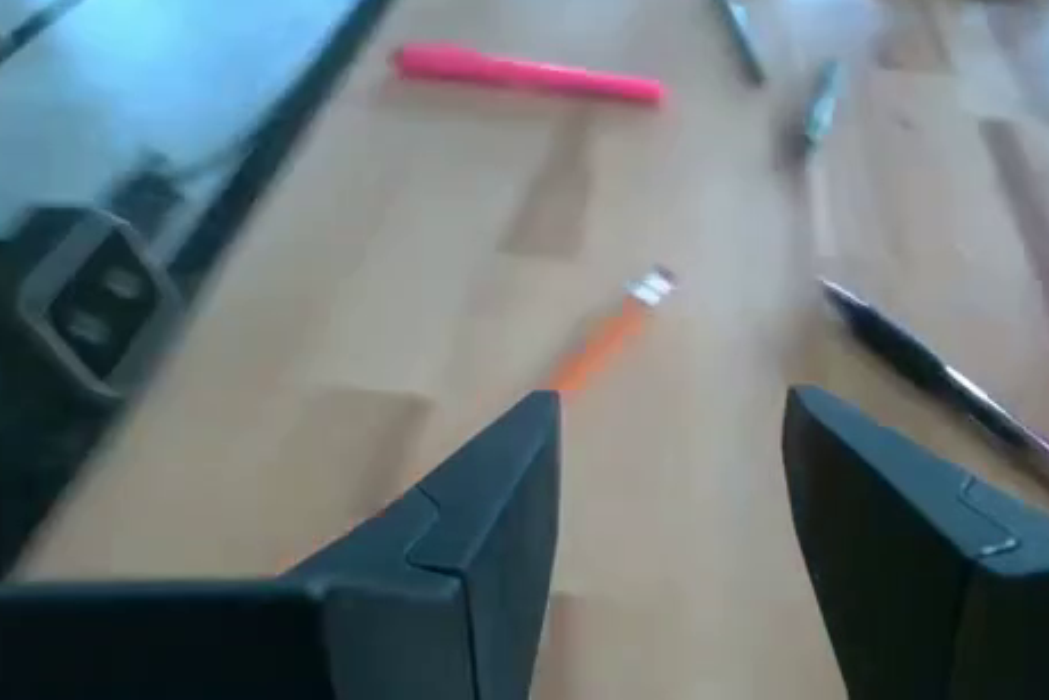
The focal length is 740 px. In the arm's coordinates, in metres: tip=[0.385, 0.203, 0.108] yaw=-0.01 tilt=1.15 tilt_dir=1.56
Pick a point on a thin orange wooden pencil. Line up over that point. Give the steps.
Thin orange wooden pencil: pixel (600, 345)
Where the gripper would land: (645, 669)
Error right in the image ≈ -0.012 m
Error up in the image ≈ 0.102 m
Image right, in the arm's axes = (cos(yaw), sin(yaw)) = (cos(-0.01), sin(-0.01)) = (1.000, -0.010)
Image up, in the arm's axes = (-sin(yaw), cos(yaw)) = (0.010, 1.000)
Move = error right × image right + error up × image up = -0.012 × (1.000, -0.010) + 0.102 × (0.010, 1.000) = (-0.011, 0.102) m
Target = tip + move = (0.385, 0.203) + (-0.011, 0.102) = (0.374, 0.305) m
Length of the move = √((-0.011)² + 0.102²) = 0.103 m
Lined up before the move (within 0.02 m)? 0.103 ≥ 0.02, so no
